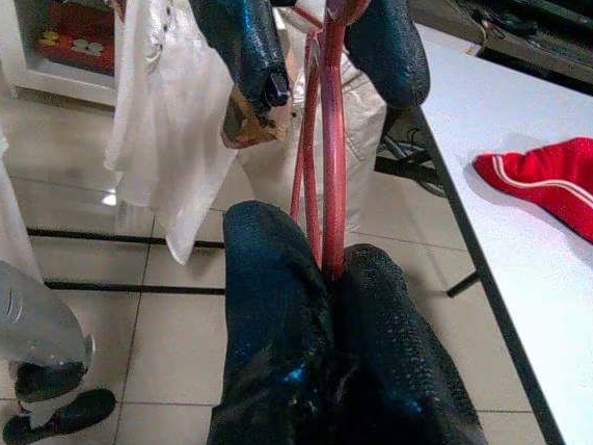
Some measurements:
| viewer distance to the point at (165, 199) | 73.8 cm. |
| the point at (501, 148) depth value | 54.2 cm. |
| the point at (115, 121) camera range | 69.3 cm. |
